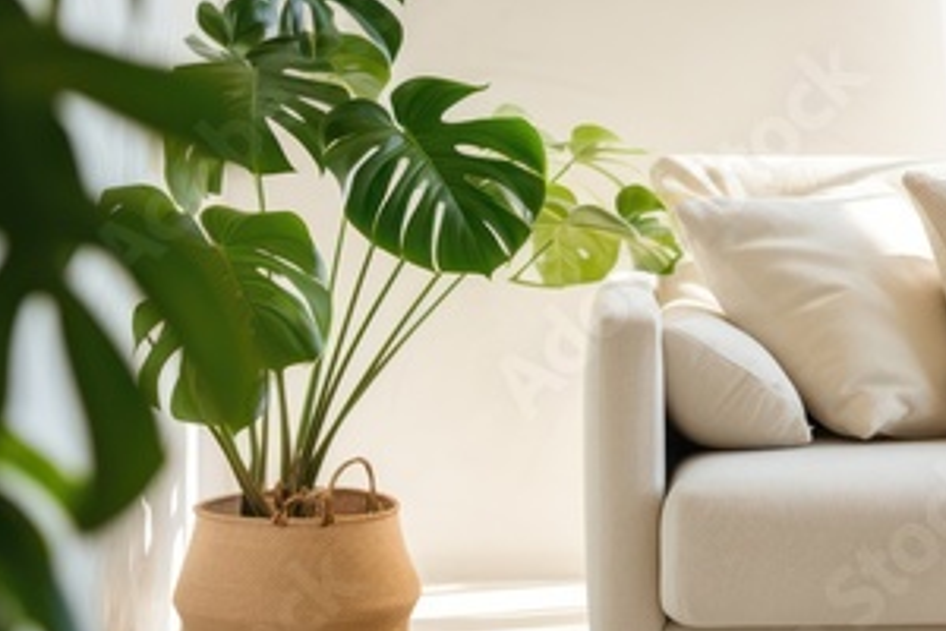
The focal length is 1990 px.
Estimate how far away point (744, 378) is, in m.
2.83
